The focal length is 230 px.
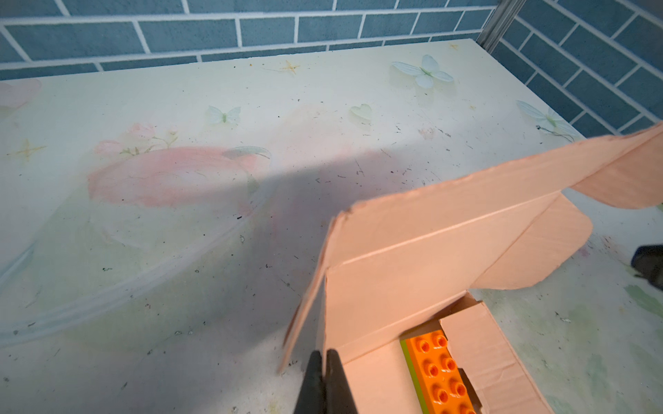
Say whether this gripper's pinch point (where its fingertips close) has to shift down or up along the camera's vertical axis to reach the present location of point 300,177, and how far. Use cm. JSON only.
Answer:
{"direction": "up", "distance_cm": 10.4}

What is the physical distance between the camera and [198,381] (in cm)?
17.6

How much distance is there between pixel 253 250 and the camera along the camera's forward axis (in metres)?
0.23

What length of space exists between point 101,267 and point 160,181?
0.09 m

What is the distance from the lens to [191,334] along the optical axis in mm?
189

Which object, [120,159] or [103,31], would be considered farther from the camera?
[103,31]

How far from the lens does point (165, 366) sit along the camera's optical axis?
17.7 cm

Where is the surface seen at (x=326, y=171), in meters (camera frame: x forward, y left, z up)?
(0.289, -0.005, 0.062)

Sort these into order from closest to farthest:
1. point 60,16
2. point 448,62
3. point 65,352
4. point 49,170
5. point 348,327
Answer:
point 348,327 < point 65,352 < point 49,170 < point 60,16 < point 448,62

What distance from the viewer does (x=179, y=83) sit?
0.32 meters

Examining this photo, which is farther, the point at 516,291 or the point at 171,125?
the point at 171,125

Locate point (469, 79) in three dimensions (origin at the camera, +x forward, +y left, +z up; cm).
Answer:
(45.2, -28.6, 26.6)

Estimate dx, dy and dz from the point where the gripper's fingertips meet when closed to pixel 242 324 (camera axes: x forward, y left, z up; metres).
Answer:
(0.104, 0.067, -0.027)

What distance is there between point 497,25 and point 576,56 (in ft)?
0.57

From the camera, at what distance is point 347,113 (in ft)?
1.14

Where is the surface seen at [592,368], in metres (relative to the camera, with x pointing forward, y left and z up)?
(0.229, -0.267, -0.130)

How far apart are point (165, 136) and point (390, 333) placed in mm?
314

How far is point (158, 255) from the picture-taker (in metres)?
0.21

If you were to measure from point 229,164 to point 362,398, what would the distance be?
0.842ft

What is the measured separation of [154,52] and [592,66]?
0.76 meters

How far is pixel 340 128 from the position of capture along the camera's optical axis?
0.33m

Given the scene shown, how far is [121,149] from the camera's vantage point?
0.26m

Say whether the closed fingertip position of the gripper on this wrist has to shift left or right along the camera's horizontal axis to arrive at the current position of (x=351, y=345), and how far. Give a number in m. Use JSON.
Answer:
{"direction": "right", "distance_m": 0.021}

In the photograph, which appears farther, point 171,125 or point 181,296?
point 171,125

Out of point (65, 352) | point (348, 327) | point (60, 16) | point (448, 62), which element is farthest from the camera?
point (448, 62)

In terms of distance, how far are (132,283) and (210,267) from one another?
2.45 inches

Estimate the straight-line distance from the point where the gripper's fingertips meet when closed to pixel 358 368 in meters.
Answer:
0.12
